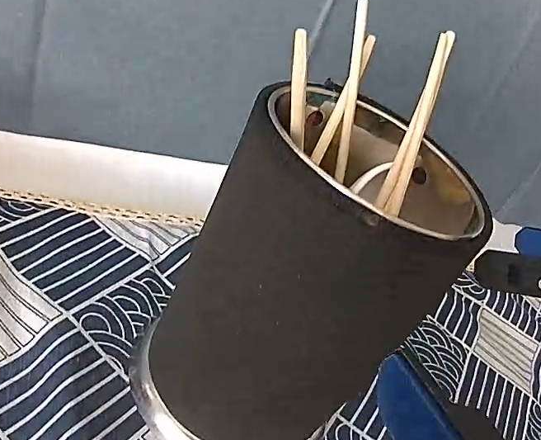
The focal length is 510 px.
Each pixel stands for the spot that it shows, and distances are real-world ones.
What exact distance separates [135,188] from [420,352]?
25.3cm

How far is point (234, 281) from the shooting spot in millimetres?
189

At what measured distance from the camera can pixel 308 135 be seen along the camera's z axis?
23.0 cm

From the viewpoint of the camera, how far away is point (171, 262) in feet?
1.082

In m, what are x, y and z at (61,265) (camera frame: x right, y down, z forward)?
(-0.126, 0.028, 0.288)

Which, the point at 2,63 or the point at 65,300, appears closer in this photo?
the point at 65,300

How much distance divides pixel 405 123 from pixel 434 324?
0.730ft

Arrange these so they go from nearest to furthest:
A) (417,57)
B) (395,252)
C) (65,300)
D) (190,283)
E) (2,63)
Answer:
(395,252)
(190,283)
(65,300)
(2,63)
(417,57)

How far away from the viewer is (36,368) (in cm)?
23.0

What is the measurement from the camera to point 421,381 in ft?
0.348

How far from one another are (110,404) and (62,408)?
0.084 feet

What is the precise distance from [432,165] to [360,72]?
0.179ft

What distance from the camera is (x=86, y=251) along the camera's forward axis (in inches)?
12.03

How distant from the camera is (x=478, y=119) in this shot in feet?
1.566

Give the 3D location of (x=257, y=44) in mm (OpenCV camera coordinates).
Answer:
(-7, -130, 364)

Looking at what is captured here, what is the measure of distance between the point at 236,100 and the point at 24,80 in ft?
0.539

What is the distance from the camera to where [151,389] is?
243mm

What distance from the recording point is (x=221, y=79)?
1.235 feet

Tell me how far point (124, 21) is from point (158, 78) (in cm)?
5.3

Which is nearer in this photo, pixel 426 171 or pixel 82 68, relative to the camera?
pixel 426 171

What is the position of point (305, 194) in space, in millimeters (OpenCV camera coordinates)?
(11, -8, 160)

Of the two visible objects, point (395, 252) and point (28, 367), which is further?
point (28, 367)

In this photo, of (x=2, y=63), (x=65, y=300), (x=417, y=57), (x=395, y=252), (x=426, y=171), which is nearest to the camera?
(x=395, y=252)
